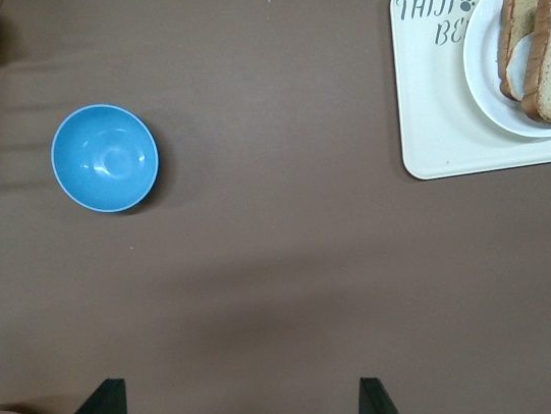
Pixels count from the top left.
Q1. Where along the depth axis is the white plate at 504,112, counting from the camera? No need to be exact.
A1. 55 cm

Q2. Grasp planning: width of the blue bowl at 104,151? No need to be exact.
A2. 13 cm

Q3. distance from camera to the blue bowl at 104,151? No need to be exact.
A3. 53 cm

